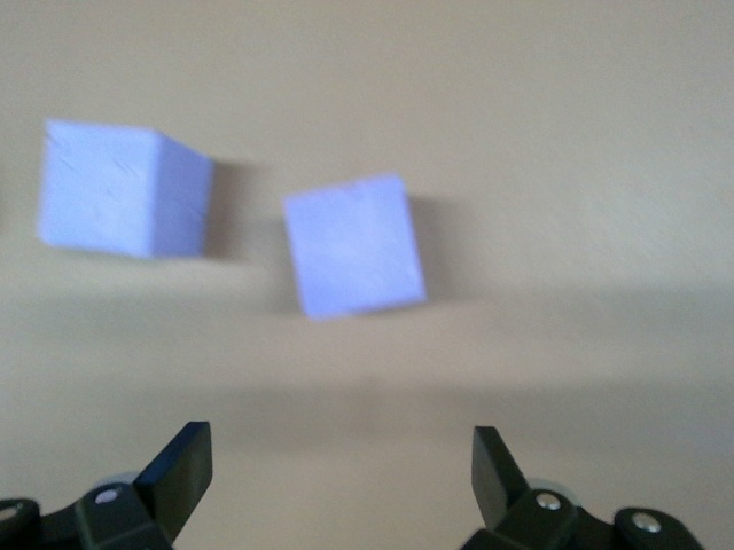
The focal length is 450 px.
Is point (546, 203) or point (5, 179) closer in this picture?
point (546, 203)

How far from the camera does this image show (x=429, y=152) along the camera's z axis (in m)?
0.265

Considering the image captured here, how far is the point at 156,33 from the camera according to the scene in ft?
0.906

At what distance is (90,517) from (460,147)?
0.793ft

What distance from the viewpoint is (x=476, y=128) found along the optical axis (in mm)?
263

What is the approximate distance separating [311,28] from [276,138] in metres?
0.070

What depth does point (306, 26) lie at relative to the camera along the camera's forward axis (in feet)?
0.883

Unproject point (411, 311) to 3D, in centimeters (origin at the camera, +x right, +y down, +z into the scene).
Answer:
(2.4, 1.9, 26.8)

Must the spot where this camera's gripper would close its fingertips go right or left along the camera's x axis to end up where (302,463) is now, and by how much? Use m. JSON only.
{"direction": "left", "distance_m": 0.032}

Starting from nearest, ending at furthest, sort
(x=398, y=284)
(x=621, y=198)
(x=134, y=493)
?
(x=134, y=493), (x=398, y=284), (x=621, y=198)

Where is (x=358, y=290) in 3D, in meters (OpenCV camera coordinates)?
(-0.006, 0.005, 0.212)

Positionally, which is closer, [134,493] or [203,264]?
[134,493]

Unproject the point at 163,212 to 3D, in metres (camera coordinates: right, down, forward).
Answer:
(-0.106, -0.035, 0.227)

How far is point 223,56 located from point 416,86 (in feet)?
0.398

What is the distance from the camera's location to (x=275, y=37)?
270 mm

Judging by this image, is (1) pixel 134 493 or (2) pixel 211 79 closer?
(1) pixel 134 493

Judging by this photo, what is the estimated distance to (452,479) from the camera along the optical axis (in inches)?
10.58

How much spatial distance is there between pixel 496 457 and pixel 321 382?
0.161m

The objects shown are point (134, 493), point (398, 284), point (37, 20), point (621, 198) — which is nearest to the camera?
point (134, 493)

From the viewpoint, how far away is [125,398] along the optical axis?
283mm

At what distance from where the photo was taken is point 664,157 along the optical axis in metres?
0.255

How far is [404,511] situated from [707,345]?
204 millimetres

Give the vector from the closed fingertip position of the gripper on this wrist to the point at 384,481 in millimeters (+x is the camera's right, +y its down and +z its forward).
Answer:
(19, 62, 107)

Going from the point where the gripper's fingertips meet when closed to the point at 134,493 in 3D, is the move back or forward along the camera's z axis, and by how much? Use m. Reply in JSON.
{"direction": "back", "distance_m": 0.058}

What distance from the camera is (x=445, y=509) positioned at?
269 millimetres

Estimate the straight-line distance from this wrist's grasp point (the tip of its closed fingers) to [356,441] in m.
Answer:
0.114

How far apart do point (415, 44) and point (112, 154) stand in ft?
0.589
